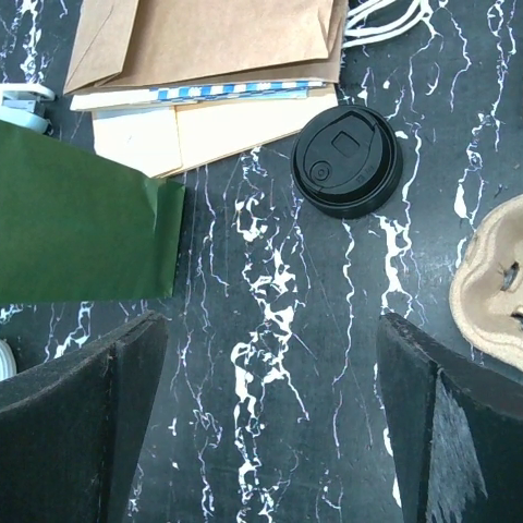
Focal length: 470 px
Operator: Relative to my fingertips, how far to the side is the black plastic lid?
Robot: right 5.4 cm
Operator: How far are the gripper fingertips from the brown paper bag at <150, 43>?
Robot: 40.8 cm
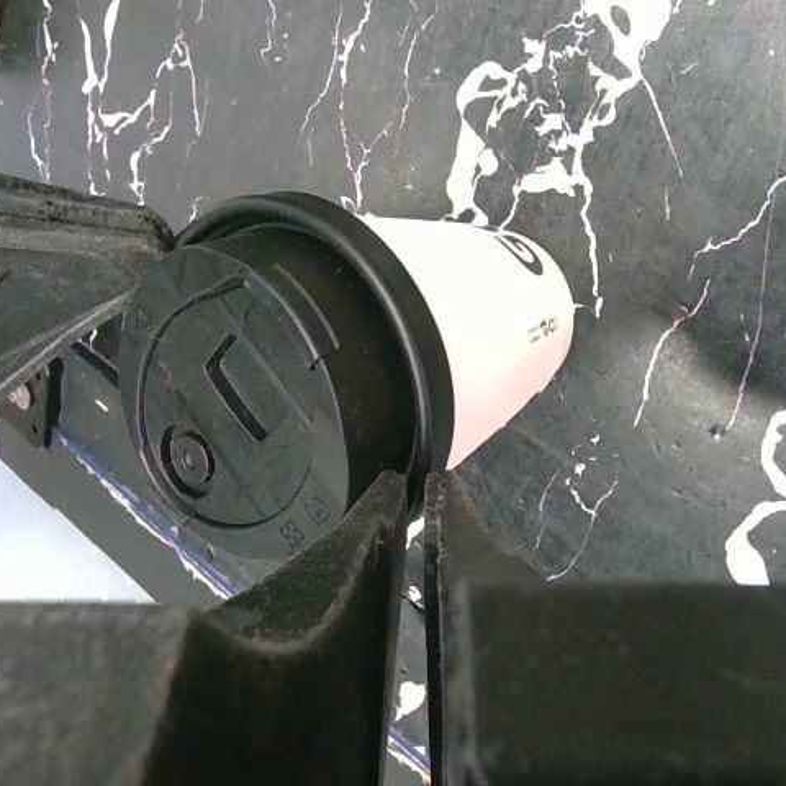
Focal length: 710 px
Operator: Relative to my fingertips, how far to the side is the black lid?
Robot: left 2.7 cm
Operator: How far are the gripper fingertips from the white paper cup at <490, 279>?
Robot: 7.4 cm
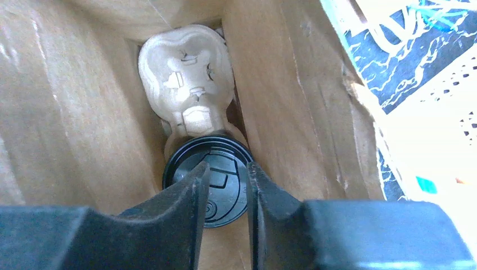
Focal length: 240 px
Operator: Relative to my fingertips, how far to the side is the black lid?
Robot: left 0.8 cm
